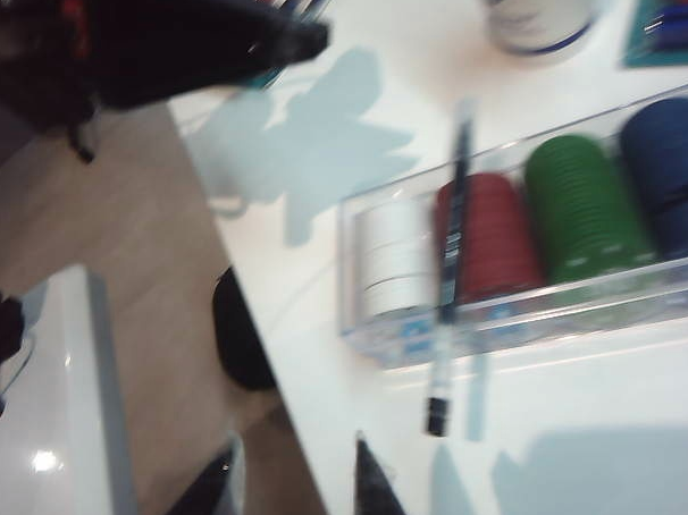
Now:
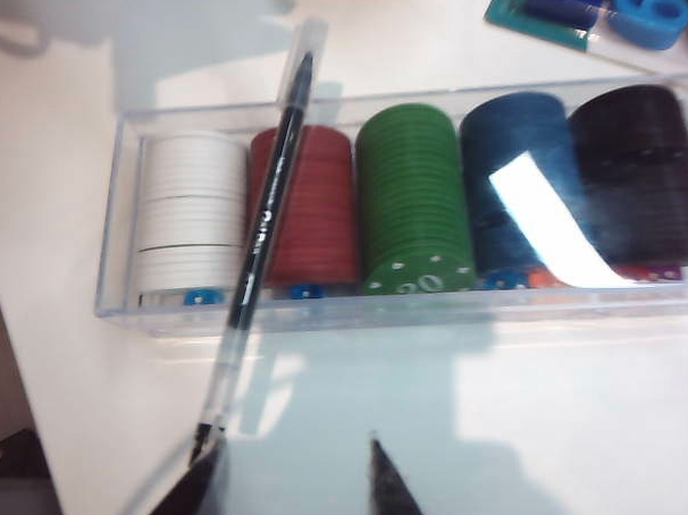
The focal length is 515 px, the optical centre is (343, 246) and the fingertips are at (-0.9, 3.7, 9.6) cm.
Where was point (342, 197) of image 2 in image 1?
[514, 221]
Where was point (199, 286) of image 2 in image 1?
[409, 305]
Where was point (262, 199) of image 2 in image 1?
[447, 226]
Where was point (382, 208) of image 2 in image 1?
[554, 217]
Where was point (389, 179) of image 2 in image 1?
[554, 194]
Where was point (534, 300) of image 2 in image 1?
out of view
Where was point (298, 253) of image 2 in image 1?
[484, 267]
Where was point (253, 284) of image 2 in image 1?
[455, 287]
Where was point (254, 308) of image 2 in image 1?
[457, 308]
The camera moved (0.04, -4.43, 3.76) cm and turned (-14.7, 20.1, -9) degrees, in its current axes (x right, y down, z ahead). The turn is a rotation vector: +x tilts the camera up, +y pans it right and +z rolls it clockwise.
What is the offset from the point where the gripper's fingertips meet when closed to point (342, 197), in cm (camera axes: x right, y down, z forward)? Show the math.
Match in image 1: (514, 221)
Lens distortion: small
Without the rotation = (514, 221) rotated by (14.7, -20.1, 9) degrees = (342, 101)
Disparity in y = 101 − 197 = -96 px
Pixels from centre = 101 − 246 = -145 px
Depth = (focal length × move down − pixels from centre × move ahead) / disparity = (515 × (-4.43) − (-145) × 3.76) / (-96) = (-2281.45 − (-545.2)) / (-96) = -1736.25 / (-96) = 18.1 cm
Right of the camera = (x − centre x) × depth / focal length = (342 − 343) × 18.1 / 515 = 0.0 cm
Down from the camera = (y − centre y) × depth / focal length = (197 − 246) × 18.1 / 515 = -1.7 cm
From the fingertips = (right, down, depth) − fingertips = (0.0, -1.7, 18.1) − (-0.9, 3.7, 9.6) = (0.9, -5.4, 8.5) cm
If I closed now, would that point be between the fingertips? no
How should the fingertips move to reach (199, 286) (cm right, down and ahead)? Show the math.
Match in image 1: (409, 305)
Lens distortion: small
Without the rotation = (409, 305) rotated by (14.7, -20.1, 9) degrees = (226, 166)
Disparity in y = 166 − 286 = -120 px
Pixels from centre = 166 − 246 = -80 px
Depth = (focal length × move down − pixels from centre × move ahead) / disparity = (515 × (-4.43) − (-80) × 3.76) / (-120) = (-2281.45 − (-300.8)) / (-120) = -1980.65 / (-120) = 16.5 cm
Right of the camera = (x − centre x) × depth / focal length = (199 − 343) × 16.5 / 515 = -4.6 cm
Down from the camera = (y − centre y) × depth / focal length = (286 − 246) × 16.5 / 515 = 1.3 cm
From the fingertips = (right, down, depth) − fingertips = (-4.6, 1.3, 16.5) − (-0.9, 3.7, 9.6) = (-3.7, -2.4, 6.9) cm
If I closed now, would that point be between the fingertips? no
